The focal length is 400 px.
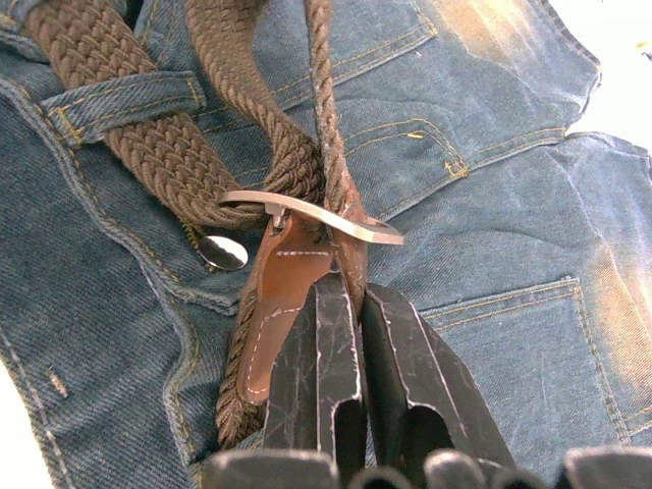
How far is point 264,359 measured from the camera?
11.0cm

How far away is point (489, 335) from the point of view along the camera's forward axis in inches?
7.74

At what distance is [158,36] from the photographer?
15.0 cm

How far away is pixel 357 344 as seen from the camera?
6.8cm

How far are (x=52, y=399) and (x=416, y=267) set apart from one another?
14.4cm

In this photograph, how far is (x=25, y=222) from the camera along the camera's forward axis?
0.12 metres

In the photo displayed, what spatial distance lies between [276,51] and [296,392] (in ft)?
0.55

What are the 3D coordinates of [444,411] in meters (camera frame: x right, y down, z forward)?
(0.018, 0.025, 0.059)

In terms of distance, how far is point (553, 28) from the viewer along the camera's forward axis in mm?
353

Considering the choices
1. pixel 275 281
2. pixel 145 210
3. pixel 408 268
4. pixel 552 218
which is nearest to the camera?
pixel 275 281

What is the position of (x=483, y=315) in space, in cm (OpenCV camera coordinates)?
(7.8, 3.4, 19.8)

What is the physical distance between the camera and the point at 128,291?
0.12 meters

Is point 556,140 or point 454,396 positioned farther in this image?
point 556,140

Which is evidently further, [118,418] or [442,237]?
[442,237]

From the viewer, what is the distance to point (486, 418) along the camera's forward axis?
0.199 feet

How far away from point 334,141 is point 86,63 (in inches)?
3.76

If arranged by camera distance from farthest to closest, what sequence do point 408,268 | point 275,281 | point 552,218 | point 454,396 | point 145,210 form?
point 552,218, point 408,268, point 145,210, point 275,281, point 454,396

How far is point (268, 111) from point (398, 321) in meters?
0.08

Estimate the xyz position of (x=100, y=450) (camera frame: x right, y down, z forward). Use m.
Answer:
(-0.062, 0.055, 0.107)

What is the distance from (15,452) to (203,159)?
9.4cm

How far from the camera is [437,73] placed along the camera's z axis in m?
0.24

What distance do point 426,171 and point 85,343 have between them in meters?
0.17

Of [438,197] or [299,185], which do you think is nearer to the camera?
[299,185]
